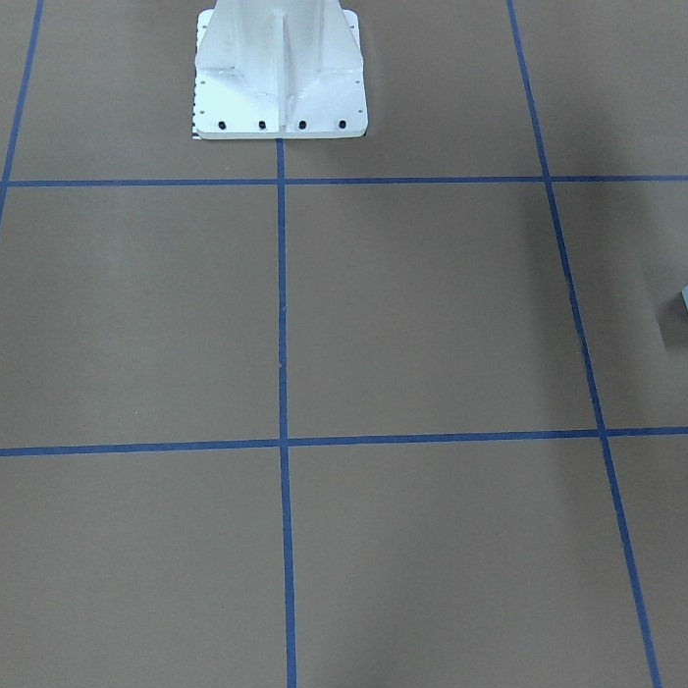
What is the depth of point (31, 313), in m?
0.889
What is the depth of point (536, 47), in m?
1.133
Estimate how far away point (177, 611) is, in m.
0.751
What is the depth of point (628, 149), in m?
1.058
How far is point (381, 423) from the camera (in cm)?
85.0
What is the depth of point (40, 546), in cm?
77.4
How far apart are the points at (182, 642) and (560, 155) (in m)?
0.865
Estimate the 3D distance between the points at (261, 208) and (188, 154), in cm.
14.9
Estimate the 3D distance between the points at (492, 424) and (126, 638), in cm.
49.4
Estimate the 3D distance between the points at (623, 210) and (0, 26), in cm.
102.2
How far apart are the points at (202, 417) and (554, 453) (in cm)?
44.1
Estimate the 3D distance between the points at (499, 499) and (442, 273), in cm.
32.0
